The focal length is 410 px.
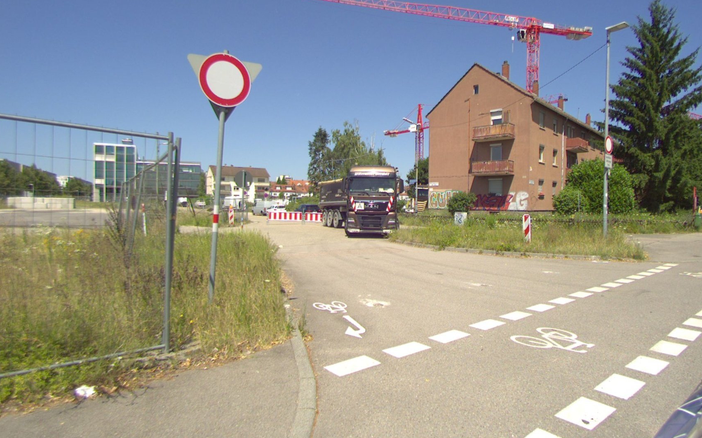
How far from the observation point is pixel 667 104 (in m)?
33.8

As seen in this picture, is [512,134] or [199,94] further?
[512,134]

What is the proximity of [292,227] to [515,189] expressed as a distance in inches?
697

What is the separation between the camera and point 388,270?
9.80m

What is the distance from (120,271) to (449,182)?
32.8m

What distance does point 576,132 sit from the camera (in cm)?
3958

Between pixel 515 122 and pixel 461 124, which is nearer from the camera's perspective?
pixel 515 122

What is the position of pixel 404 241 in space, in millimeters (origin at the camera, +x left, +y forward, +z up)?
(-2134, 16138, -853)

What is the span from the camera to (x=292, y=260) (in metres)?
11.6

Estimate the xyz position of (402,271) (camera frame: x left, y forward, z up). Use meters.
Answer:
(-1.23, 9.66, -1.19)

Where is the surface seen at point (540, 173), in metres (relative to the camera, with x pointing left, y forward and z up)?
(-15.47, 32.87, 3.57)

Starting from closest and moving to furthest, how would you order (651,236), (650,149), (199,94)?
(199,94), (651,236), (650,149)

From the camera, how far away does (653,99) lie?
105ft

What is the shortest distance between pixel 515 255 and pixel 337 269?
19.2 feet

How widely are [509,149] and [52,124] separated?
32969mm

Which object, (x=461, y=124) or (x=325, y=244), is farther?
(x=461, y=124)

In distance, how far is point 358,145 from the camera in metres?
59.8

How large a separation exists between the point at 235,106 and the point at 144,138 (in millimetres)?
1509

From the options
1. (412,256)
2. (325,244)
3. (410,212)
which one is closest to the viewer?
(412,256)

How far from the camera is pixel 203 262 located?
590 cm

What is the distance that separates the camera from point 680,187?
1237 inches

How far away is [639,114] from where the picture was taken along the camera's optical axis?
3335 centimetres

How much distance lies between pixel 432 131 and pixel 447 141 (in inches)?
75.3
